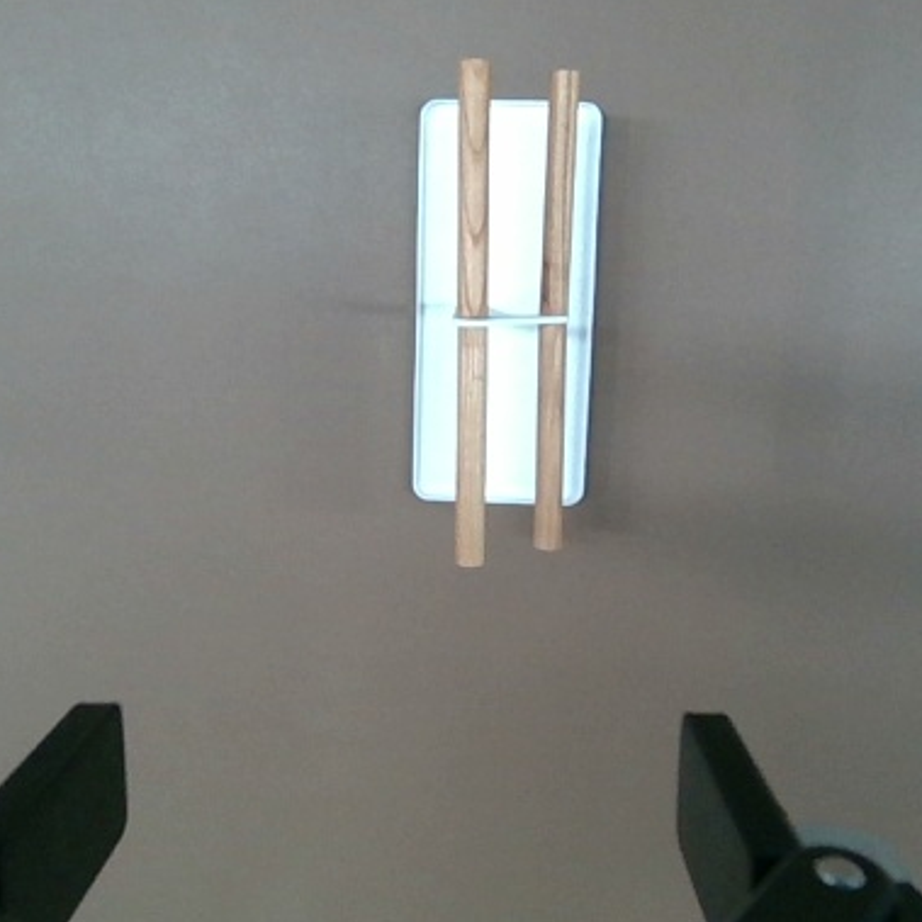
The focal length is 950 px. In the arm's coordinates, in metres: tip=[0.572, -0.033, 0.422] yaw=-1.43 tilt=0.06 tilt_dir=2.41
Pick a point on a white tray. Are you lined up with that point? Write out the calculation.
White tray: at (516, 125)
Spot straight below the gripper: (468, 461)
Error right in the picture ≈ 0.028 m
Error up in the picture ≈ 0.176 m
Picture right, in the arm's axes = (cos(yaw), sin(yaw)) = (cos(-1.43), sin(-1.43)) = (0.140, -0.990)
Picture up, in the arm's axes = (-sin(yaw), cos(yaw)) = (0.990, 0.140)
Move = error right · picture right + error up · picture up = 0.028 · (0.140, -0.990) + 0.176 · (0.990, 0.140) = (0.178, -0.003) m
Goal = tip + move = (0.572, -0.033) + (0.178, -0.003) = (0.750, -0.036) m
Length of the move = √(0.178² + (-0.003)²) = 0.178 m
Lined up (within 0.02 m)? 0.178 ≥ 0.02, so no
